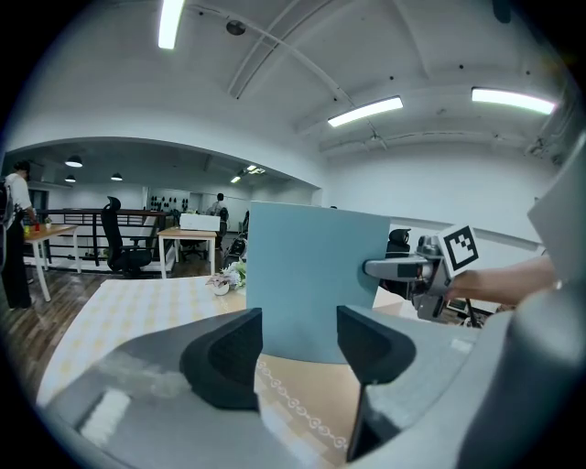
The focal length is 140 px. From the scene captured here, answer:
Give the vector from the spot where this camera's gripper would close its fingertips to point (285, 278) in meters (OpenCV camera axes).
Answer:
(-0.030, 0.013, 0.109)

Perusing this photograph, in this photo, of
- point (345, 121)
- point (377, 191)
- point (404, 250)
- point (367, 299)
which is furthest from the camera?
point (377, 191)

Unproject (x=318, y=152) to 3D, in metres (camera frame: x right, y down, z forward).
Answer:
(0.528, -2.311, 3.353)

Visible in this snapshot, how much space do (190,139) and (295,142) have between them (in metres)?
2.19

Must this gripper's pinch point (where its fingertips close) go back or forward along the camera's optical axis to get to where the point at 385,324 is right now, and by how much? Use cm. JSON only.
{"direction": "back", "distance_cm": 4.7}

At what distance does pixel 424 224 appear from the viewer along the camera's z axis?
2025mm

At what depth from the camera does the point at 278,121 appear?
2508 millimetres

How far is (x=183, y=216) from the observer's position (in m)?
1.75

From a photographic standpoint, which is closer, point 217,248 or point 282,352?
point 282,352

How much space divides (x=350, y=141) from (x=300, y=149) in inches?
46.37

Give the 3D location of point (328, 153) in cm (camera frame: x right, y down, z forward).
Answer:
(81.3, -232.8, 339.8)

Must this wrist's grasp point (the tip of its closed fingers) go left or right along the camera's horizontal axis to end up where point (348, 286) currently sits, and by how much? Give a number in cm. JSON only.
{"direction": "right", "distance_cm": 7.3}

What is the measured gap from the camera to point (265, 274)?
221 millimetres

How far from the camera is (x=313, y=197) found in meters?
3.89

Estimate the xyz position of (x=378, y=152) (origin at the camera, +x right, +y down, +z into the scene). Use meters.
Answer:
(1.796, -1.930, 2.559)

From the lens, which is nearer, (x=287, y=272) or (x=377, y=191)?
(x=287, y=272)

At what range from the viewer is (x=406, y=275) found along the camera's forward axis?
0.539 ft

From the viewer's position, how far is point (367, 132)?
7.727ft

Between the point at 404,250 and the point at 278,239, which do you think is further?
the point at 404,250

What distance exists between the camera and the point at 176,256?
2249 millimetres

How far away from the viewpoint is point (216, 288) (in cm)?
41.3

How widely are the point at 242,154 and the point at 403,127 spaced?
3083mm

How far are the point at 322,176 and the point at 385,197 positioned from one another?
5.817ft

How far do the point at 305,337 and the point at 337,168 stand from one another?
3939 millimetres

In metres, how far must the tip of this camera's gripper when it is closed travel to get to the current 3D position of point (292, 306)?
0.13

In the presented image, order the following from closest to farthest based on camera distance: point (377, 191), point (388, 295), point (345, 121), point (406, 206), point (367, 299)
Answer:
point (367, 299) → point (388, 295) → point (345, 121) → point (406, 206) → point (377, 191)

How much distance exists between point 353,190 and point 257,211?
3.38 metres
